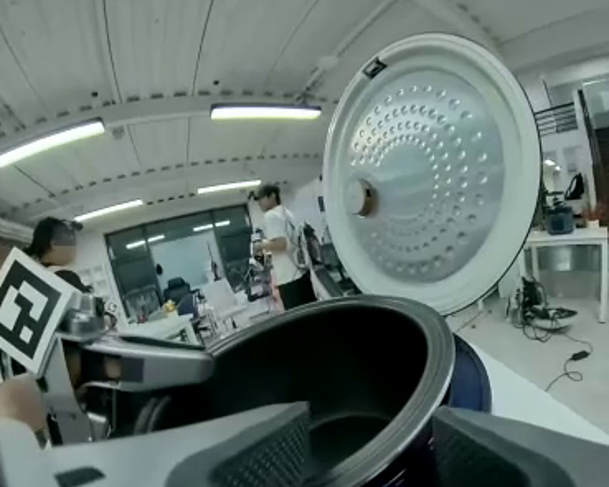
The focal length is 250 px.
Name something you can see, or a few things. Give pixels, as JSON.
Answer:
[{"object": "dark blue rice cooker", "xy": [479, 372]}]

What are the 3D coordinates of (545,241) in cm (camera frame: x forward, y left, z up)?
(146.3, -195.2, 9.9)

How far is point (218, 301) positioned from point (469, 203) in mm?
4009

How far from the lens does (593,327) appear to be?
102.4cm

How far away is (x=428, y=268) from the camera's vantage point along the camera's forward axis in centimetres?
21.1

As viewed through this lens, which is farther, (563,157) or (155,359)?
(563,157)

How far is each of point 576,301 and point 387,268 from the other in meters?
2.76

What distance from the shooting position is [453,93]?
6.47 inches

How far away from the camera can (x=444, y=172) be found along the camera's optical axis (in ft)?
0.61

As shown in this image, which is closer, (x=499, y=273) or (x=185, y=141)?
(x=499, y=273)

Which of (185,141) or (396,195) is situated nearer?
(396,195)

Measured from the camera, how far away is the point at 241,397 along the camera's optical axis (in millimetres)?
190

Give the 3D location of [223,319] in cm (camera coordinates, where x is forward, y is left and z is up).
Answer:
(356.7, 120.7, -106.3)

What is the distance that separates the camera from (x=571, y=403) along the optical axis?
2.122ft

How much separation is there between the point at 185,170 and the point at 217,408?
471.3 centimetres

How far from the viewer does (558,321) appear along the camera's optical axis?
119.5cm

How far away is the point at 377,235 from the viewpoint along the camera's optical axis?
0.28 meters

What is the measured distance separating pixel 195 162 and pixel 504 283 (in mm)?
4801
